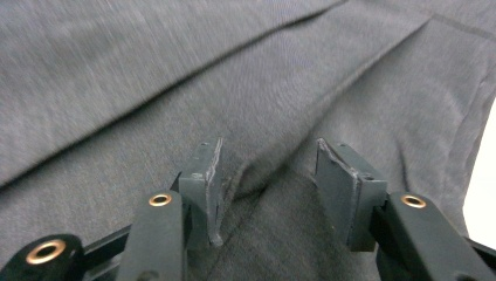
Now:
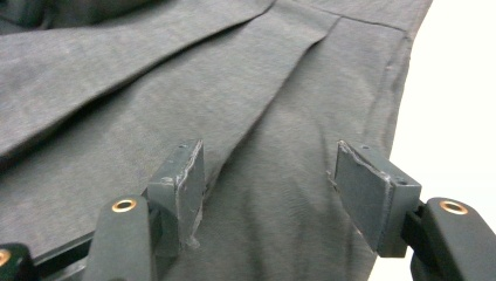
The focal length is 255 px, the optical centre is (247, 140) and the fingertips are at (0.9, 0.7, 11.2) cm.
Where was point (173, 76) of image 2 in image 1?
[247, 63]
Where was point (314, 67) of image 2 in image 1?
[395, 71]
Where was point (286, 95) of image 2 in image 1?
[362, 98]
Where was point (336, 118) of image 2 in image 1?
[418, 134]
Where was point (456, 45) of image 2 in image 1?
out of view
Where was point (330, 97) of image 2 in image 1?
[410, 108]
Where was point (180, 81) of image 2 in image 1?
[252, 69]
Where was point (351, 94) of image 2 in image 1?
[436, 109]
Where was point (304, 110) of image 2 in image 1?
[381, 119]
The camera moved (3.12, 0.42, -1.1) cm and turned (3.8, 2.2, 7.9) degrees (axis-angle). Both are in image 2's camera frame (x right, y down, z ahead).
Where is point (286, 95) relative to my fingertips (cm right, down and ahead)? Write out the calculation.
Match in image 1: (362, 98)
Lens distortion: small
With the camera's turn undone = (362, 98) rotated by (-3.8, -2.2, -7.9) degrees = (344, 101)
Parallax in x = 344 - 286 = 58 px
Pixels from centre = 344 - 247 = 97 px
Depth = (focal length * move right - pixels from centre * move ahead) / parallax = (255 * 3.12 - 97 * (-1.1)) / 58 = (795.6 - (-106.7)) / 58 = 902.3 / 58 = 15.6 cm
Right of the camera = (x - centre x) * depth / focal length = (286 - 247) * 15.6 / 255 = 2.4 cm
Down from the camera = (y - centre y) * depth / focal length = (95 - 140) * 15.6 / 255 = -2.8 cm
From the fingertips = (right, down, depth) - fingertips = (2.4, -2.8, 15.6) - (0.9, 0.7, 11.2) = (1.5, -3.5, 4.4) cm
Between the fingers? no
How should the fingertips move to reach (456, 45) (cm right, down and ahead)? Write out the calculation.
Match in image 1: out of view, so can't triangulate
Estimated depth ≈ 21.9 cm
Right of the camera ≈ 18.2 cm
Down from the camera ≈ -8.3 cm
From the fingertips = (right, down, depth) - fingertips = (18.2, -8.3, 21.9) - (0.9, 0.7, 11.2) = (17.3, -9.0, 10.7) cm
Between the fingers? no
